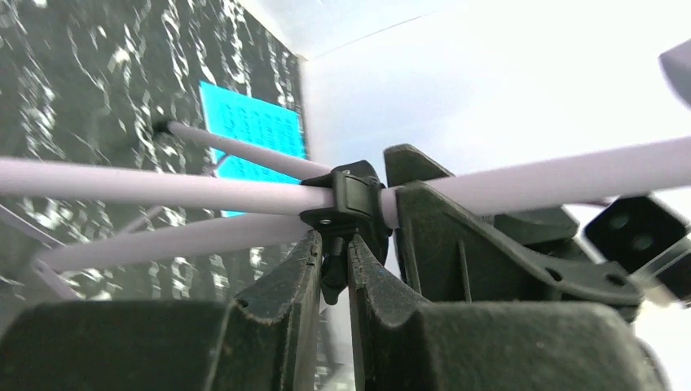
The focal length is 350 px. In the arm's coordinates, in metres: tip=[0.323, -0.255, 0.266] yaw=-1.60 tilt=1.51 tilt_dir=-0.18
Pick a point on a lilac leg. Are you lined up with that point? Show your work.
Lilac leg: pixel (54, 179)
Going straight down, the gripper lands at: (333, 240)
Error right in the picture ≈ -0.071 m
Error up in the picture ≈ 0.004 m
Picture right, in the arm's axes = (cos(yaw), sin(yaw)) = (cos(-1.60), sin(-1.60)) = (-0.029, -1.000)
Picture up, in the arm's axes = (-sin(yaw), cos(yaw)) = (1.000, -0.029)
Move = error right * picture right + error up * picture up = -0.071 * (-0.029, -1.000) + 0.004 * (1.000, -0.029) = (0.006, 0.071) m
New position = tip + move = (0.323, -0.255) + (0.006, 0.071) = (0.329, -0.184) m
Length of the move = sqrt(0.006^2 + 0.071^2) = 0.071 m
Lined up (within 0.02 m)? 0.071 >= 0.02, so no
